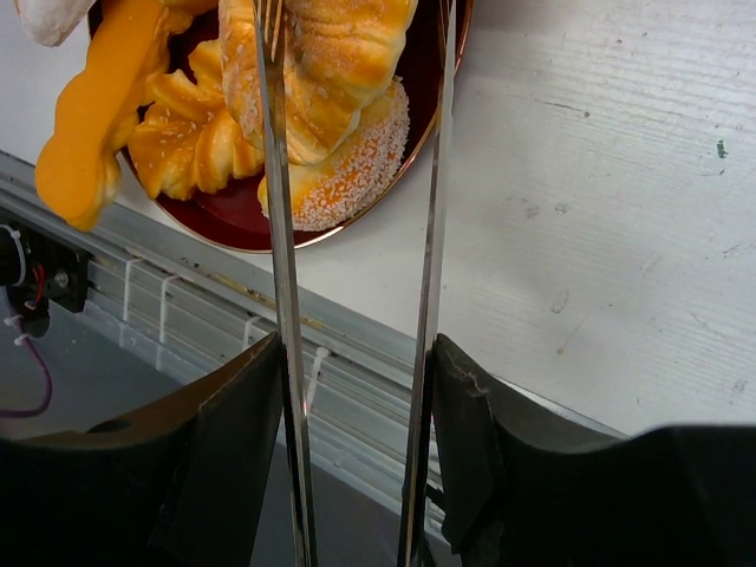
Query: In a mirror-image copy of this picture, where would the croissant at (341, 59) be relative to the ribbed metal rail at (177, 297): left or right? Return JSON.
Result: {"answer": "left"}
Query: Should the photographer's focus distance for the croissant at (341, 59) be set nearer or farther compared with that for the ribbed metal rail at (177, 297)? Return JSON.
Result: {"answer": "nearer"}
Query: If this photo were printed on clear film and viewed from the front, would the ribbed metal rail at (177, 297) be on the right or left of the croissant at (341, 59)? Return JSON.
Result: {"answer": "left"}
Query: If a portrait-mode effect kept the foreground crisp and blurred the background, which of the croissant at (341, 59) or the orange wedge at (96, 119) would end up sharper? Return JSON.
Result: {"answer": "the croissant"}
